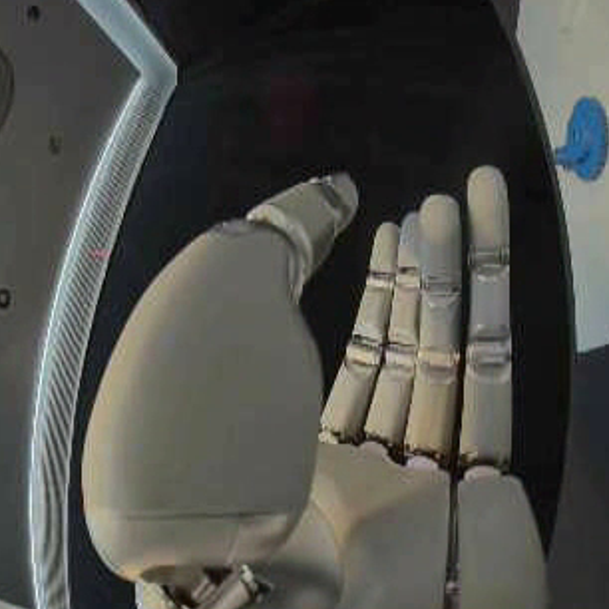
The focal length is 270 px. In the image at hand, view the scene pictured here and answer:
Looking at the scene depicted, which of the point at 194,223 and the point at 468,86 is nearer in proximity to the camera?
the point at 468,86

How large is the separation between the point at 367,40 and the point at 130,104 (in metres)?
1.38

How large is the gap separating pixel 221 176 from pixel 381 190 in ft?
1.91

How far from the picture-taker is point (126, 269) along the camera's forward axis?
106.8 cm

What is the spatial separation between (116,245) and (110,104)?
2.429 ft

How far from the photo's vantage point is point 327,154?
28.78 inches

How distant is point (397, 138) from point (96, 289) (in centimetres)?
142.3

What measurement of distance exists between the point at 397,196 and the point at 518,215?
0.29 m

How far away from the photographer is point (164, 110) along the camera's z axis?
1299 mm

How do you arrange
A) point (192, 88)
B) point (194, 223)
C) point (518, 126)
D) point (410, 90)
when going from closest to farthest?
point (518, 126) → point (410, 90) → point (194, 223) → point (192, 88)

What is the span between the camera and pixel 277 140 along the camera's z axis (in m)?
0.83

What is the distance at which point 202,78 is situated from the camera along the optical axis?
1184 millimetres

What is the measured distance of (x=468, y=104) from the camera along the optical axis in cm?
57.1

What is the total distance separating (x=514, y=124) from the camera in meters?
0.51

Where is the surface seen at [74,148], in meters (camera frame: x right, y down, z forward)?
(-1.231, -0.645, 1.025)

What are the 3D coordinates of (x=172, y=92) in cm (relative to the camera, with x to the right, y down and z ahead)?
(-80.8, -101.8, 131.6)

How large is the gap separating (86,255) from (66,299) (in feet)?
0.68

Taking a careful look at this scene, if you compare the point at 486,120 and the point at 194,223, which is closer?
the point at 486,120

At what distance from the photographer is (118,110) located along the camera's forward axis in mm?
1229

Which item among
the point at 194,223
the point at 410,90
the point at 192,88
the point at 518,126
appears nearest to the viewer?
the point at 518,126

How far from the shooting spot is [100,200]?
1143mm

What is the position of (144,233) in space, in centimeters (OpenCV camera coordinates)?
(-71.5, -24.5, 106.2)

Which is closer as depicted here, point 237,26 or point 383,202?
point 383,202
